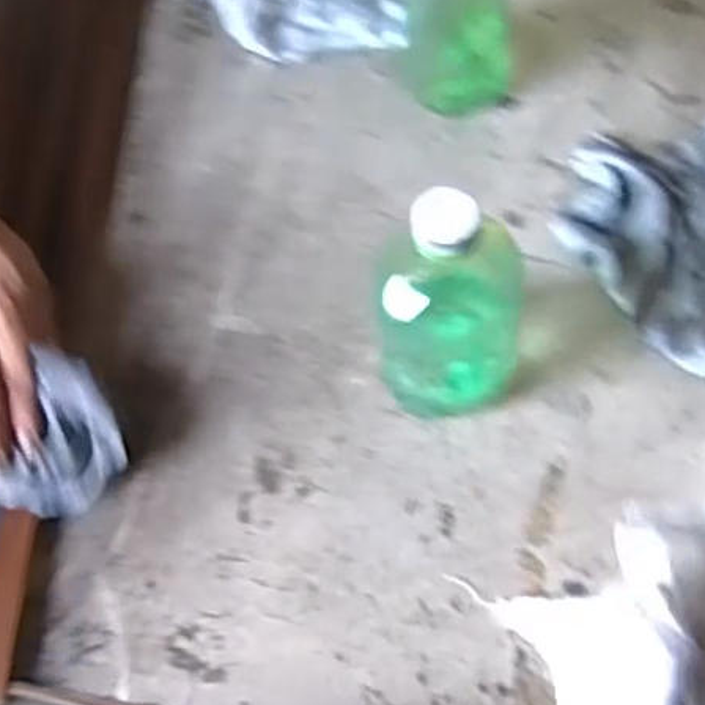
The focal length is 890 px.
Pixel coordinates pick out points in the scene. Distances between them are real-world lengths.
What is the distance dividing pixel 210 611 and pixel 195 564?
0.03 m

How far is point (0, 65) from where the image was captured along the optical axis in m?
0.73

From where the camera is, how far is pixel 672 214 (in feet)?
2.22

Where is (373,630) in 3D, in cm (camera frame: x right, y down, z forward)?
(1.3, 17.3, 54.2)

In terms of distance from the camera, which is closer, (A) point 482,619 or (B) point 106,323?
(A) point 482,619

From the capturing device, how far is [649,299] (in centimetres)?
65.6

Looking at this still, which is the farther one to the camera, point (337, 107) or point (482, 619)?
point (337, 107)

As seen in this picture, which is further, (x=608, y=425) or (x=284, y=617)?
(x=608, y=425)

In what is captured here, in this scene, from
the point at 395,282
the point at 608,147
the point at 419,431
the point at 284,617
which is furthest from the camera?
the point at 608,147

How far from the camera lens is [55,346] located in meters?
0.59

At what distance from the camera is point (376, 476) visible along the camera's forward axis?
1.919 ft

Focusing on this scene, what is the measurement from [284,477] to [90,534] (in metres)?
0.13

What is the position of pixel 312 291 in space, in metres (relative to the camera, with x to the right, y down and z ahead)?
(-0.030, -0.042, 0.654)

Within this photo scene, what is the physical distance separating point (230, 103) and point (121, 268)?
0.587 ft

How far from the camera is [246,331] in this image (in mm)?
635

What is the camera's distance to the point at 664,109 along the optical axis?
2.455ft

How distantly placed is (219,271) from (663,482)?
0.34m

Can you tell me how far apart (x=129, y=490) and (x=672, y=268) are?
41.5 centimetres

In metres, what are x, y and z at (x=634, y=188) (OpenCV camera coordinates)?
(0.205, -0.117, 0.679)

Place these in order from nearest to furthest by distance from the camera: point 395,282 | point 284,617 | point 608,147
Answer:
point 395,282
point 284,617
point 608,147

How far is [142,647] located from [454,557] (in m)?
0.20

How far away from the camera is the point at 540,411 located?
0.62 meters

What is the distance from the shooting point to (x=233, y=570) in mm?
556
